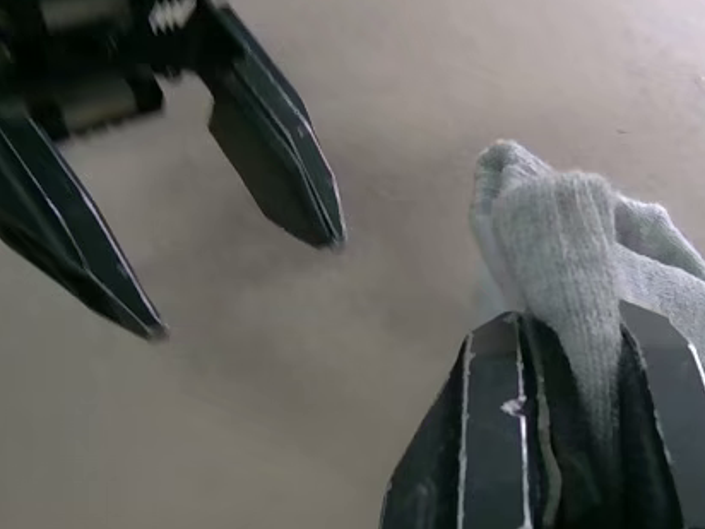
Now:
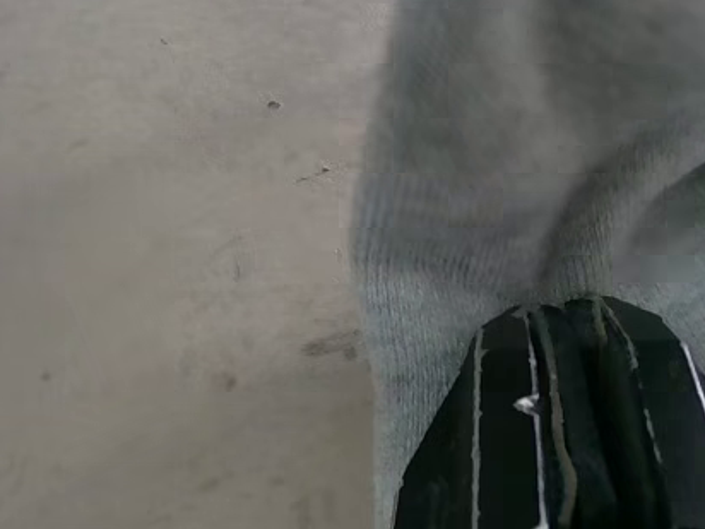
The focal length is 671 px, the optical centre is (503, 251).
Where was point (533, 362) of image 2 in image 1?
on the gripper
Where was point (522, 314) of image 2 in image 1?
on the gripper
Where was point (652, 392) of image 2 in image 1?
on the gripper
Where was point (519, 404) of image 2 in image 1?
on the gripper
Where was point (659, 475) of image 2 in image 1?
on the gripper
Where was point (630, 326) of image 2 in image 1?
on the gripper
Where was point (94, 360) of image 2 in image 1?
out of view
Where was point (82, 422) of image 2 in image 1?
out of view
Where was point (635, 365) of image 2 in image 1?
on the gripper
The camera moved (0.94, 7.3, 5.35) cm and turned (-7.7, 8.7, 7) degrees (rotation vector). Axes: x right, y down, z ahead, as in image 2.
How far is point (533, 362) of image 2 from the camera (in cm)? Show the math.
Match in image 1: it moves with the camera, so can't triangulate
Depth ≈ 7.8 cm
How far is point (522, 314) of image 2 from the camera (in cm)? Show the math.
Match in image 1: it moves with the camera, so can't triangulate
Depth ≈ 9.1 cm
